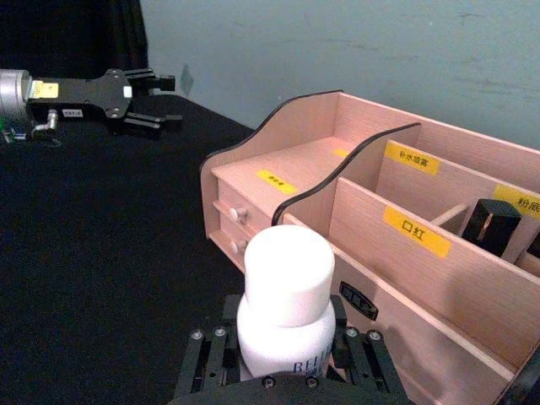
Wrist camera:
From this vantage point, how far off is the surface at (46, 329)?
around 0.262 metres
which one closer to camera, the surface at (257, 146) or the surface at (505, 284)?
the surface at (505, 284)
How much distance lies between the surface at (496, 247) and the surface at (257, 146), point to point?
around 0.227 metres
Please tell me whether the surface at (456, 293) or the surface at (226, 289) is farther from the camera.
the surface at (226, 289)
